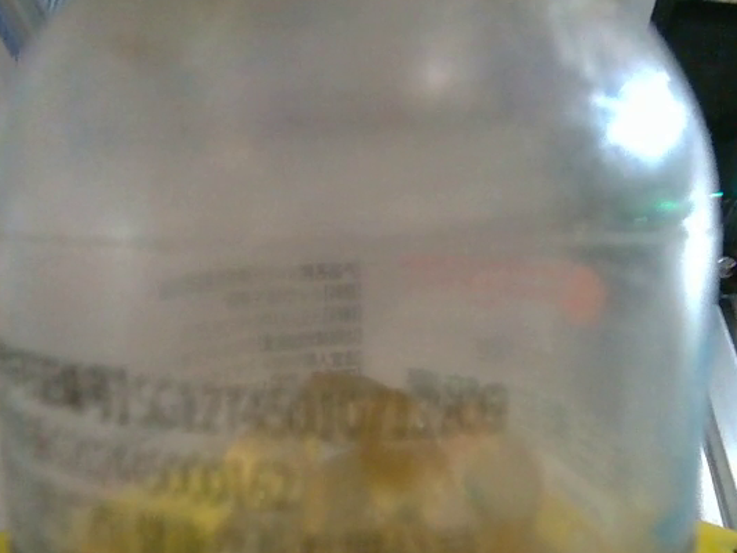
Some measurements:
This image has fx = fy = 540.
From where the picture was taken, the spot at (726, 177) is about 14.6in away.
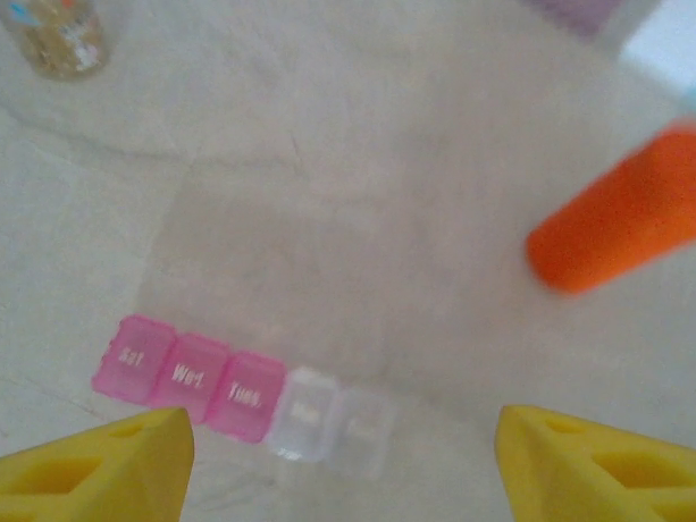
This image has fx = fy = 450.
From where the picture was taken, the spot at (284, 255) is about 10.5in away.
